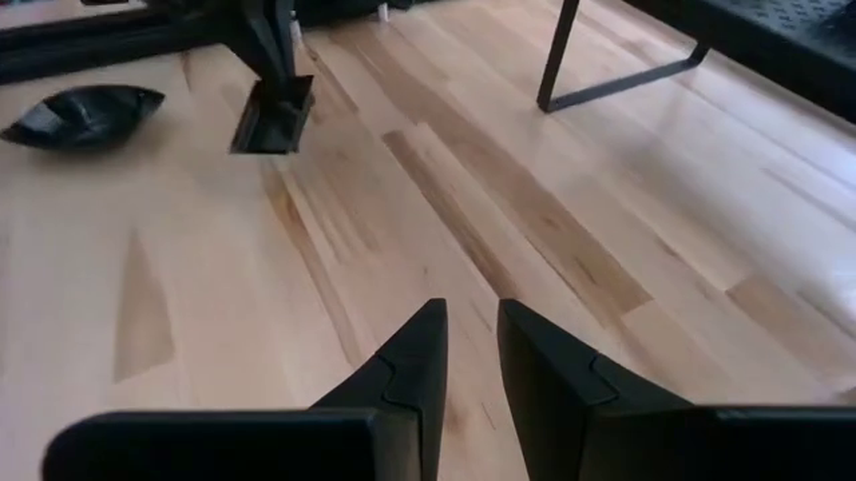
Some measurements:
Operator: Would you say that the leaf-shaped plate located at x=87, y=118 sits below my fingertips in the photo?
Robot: no
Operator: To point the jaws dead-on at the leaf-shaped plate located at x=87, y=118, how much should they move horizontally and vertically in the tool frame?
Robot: 11.5 inches to the left; 1.0 inches up
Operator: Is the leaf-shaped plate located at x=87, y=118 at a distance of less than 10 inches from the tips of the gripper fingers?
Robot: no
